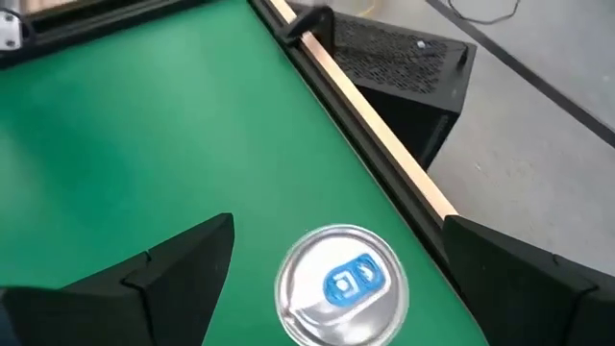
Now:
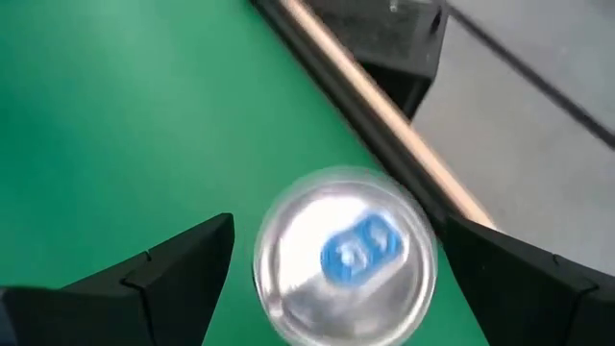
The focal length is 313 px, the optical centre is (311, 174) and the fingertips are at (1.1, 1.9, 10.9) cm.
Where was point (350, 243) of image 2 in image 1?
[345, 274]
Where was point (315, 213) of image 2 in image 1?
[322, 250]
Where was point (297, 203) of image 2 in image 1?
[309, 241]
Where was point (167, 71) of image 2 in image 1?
[211, 110]
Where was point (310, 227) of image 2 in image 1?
[318, 260]
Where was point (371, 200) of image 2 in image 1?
[364, 243]
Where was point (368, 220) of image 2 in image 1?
[360, 258]
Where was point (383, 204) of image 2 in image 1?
[373, 246]
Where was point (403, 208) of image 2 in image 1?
[387, 249]
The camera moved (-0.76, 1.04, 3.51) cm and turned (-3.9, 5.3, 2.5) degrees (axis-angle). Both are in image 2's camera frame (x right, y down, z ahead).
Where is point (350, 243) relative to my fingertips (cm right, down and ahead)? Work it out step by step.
In image 1: (345, 274)
Lens distortion: small
With the camera's turn undone = (345, 274) rotated by (3.9, -5.3, -2.5) degrees = (319, 250)
Shift in x = 319 - 350 = -31 px
Pixels from centre = 319 - 311 = 8 px
Depth = (focal length × move right - pixels from centre × move ahead) / shift = (313 × (-0.76) - 8 × 3.51) / (-31) = (-237.88 - 28.08) / (-31) = -265.96 / (-31) = 8.6 cm
Right of the camera = (x - centre x) × depth / focal length = (350 - 311) × 8.6 / 313 = 1.1 cm
Down from the camera = (y - centre y) × depth / focal length = (243 - 174) × 8.6 / 313 = 1.9 cm
From the fingertips = (right, down, depth) - fingertips = (1.1, 1.9, 8.6) - (1.1, 1.9, 10.9) = (0.0, 0.0, -2.3) cm
Between the fingers? yes
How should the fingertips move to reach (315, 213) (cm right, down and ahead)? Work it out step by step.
In image 1: (322, 250)
Lens distortion: small
With the camera's turn undone = (322, 250) rotated by (3.9, -5.3, -2.5) degrees = (296, 228)
Shift in x = 296 - 315 = -19 px
Pixels from centre = 296 - 311 = -15 px
Depth = (focal length × move right - pixels from centre × move ahead) / shift = (313 × (-0.76) - (-15) × 3.51) / (-19) = (-237.88 - (-52.65)) / (-19) = -185.23 / (-19) = 9.7 cm
Right of the camera = (x - centre x) × depth / focal length = (315 - 311) × 9.7 / 313 = 0.1 cm
Down from the camera = (y - centre y) × depth / focal length = (213 - 174) × 9.7 / 313 = 1.2 cm
From the fingertips = (right, down, depth) - fingertips = (0.1, 1.2, 9.7) - (1.1, 1.9, 10.9) = (-1.0, -0.7, -1.2) cm
Between the fingers? yes
